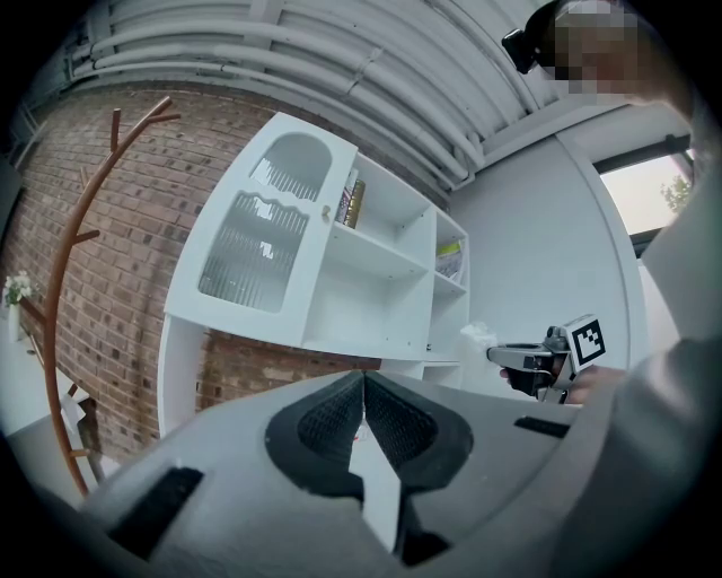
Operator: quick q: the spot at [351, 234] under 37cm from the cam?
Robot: No.
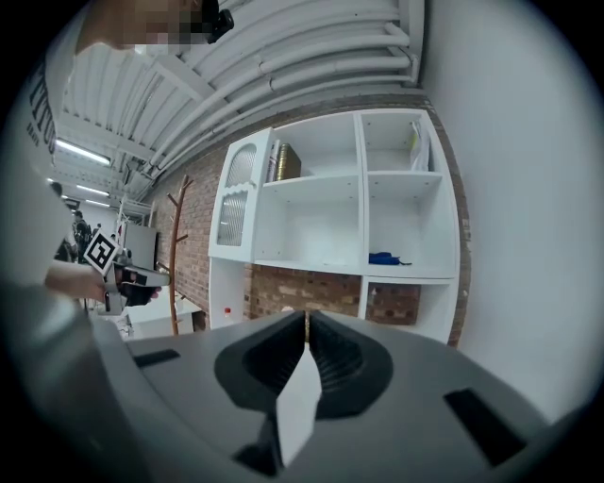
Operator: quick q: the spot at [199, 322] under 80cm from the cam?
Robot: No.
